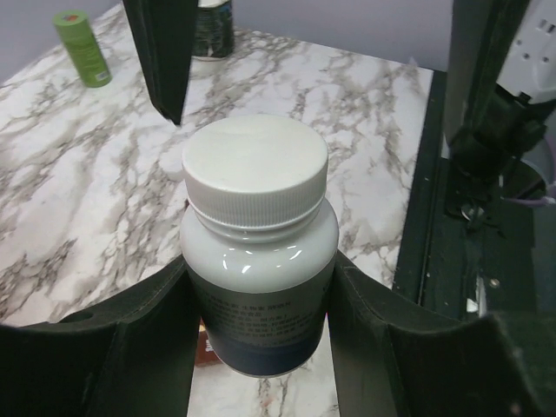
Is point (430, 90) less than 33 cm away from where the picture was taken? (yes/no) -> no
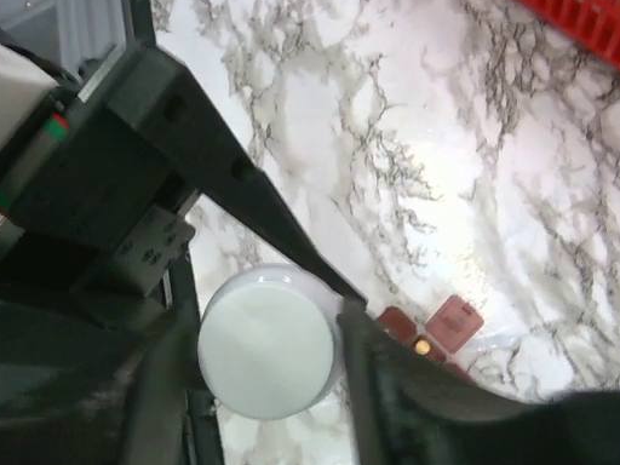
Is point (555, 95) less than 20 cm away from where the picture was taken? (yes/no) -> no
